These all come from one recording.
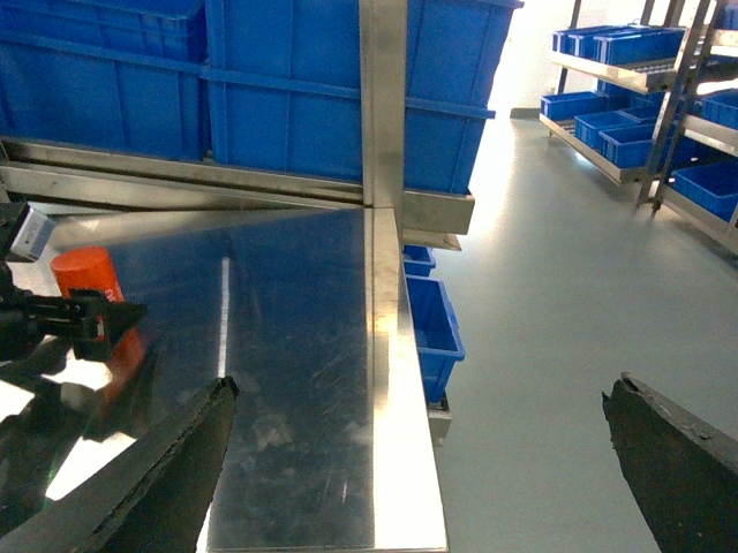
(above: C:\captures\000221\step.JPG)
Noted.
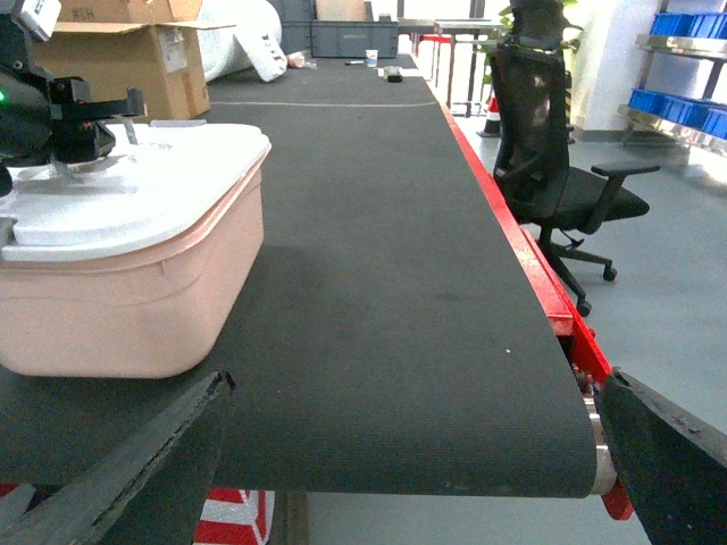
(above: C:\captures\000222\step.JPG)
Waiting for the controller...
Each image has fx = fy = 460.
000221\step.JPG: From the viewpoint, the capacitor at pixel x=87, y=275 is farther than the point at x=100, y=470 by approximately 13.4 in.
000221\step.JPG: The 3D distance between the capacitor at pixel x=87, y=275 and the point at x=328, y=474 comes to 11.1 in.
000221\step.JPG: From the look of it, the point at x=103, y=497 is 2.7 in from the camera.
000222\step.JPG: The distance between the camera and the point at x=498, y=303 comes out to 20.2 in.
